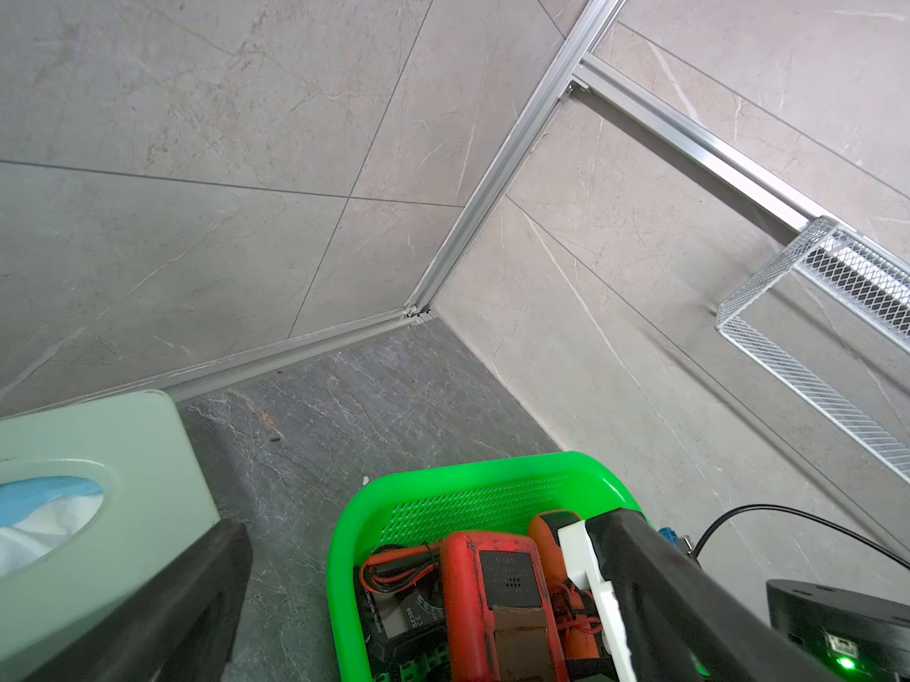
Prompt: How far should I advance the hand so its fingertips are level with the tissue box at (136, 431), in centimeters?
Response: 11.7 centimeters

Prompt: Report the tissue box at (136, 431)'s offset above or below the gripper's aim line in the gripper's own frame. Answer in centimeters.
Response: 7.0 centimeters down

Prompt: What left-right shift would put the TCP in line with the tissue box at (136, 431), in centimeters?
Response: 17.7 centimeters left

